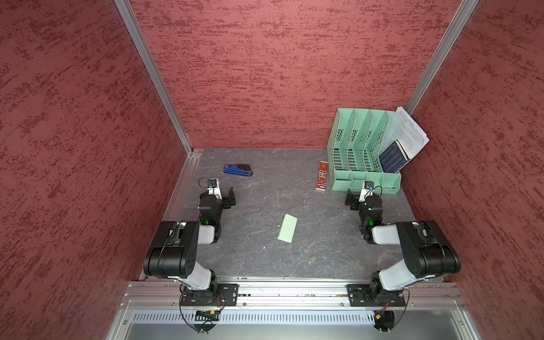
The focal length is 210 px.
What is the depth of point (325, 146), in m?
1.240
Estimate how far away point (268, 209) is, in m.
0.984
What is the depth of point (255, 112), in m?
1.066
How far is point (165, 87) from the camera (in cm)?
96.3
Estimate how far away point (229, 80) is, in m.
0.936
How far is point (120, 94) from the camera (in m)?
0.725
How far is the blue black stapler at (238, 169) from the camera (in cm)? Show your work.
Actual size ~ 15.5 cm
Edge pixels: (223, 167), (252, 171)
Size in pixels = sqrt((252 - 223)**2 + (171 - 167)**2) = 29 px
Distance = focal length * actual size / size in pixels = 210 * 15.5 / 29 = 112.2 cm
